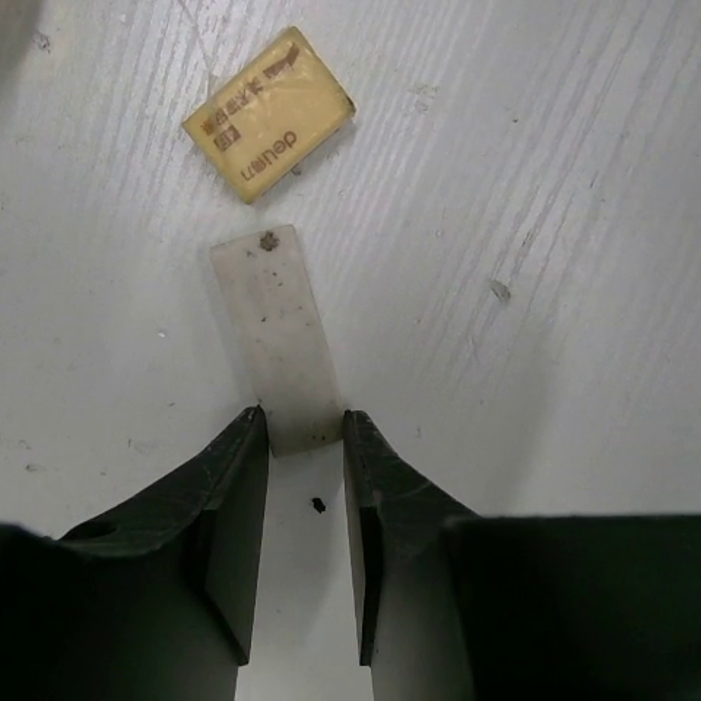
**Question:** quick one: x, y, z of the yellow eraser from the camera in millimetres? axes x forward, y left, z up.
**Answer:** [122, 9, 55]

